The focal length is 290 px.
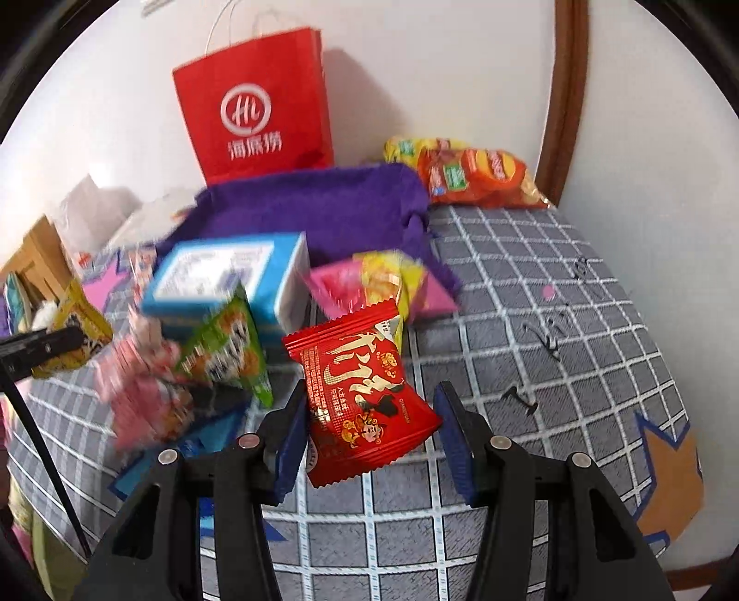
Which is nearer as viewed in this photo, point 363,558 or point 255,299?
point 363,558

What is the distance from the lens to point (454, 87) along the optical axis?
397 millimetres

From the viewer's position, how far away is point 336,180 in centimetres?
39.3

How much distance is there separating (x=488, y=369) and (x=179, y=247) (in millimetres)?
319

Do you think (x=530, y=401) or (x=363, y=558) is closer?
(x=363, y=558)

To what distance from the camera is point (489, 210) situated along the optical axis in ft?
1.199

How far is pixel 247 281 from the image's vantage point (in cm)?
20.3

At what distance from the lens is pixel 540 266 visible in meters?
0.289

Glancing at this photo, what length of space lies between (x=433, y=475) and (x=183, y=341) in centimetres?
25.2

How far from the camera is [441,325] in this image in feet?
0.791

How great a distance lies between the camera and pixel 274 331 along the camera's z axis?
0.206 meters

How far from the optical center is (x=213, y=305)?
7.58 inches

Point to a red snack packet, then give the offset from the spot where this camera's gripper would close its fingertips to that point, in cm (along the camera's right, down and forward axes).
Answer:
(360, 407), offset (-0.7, -0.3, -3.0)

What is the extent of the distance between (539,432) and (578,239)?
309mm

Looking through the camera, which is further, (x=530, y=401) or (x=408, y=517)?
(x=530, y=401)

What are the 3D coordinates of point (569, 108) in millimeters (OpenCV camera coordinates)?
(397, -421, 361)

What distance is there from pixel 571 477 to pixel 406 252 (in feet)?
0.740

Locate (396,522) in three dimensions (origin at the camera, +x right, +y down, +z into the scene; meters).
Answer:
(0.013, 0.130, 0.144)
